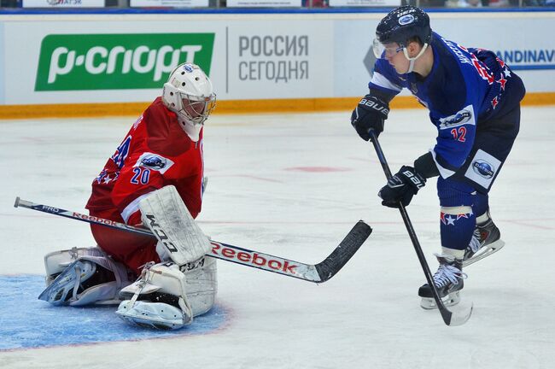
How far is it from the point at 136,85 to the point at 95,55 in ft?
2.05

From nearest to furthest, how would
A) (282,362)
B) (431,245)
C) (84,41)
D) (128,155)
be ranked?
(282,362), (128,155), (431,245), (84,41)

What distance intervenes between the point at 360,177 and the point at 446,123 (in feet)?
24.3

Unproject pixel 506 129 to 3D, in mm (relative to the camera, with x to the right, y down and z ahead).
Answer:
(834, -200, 8109)

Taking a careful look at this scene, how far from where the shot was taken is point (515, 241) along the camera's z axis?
1029cm

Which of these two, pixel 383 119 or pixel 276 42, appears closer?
pixel 383 119

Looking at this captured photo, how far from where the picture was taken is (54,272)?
7.97 metres

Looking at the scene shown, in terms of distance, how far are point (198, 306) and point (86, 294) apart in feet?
1.58

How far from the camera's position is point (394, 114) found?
24.4 m

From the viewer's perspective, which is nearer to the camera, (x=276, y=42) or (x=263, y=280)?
(x=263, y=280)

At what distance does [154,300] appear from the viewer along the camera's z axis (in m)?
7.04

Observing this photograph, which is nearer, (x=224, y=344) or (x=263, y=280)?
(x=224, y=344)

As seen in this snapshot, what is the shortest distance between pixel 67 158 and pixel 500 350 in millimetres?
10340

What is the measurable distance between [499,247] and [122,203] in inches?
79.6

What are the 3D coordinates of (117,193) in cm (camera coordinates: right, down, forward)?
(-53, 3, 744)

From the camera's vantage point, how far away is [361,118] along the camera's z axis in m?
8.28

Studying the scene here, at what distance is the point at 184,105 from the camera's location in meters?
7.54

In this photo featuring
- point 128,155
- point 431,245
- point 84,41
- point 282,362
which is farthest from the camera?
point 84,41

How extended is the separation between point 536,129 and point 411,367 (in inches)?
606

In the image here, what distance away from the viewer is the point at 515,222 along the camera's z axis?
448 inches

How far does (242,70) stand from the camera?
23.8m

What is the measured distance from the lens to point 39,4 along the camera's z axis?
2231 centimetres

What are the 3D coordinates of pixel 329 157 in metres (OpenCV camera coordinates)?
(0.40, -0.21, 17.12)
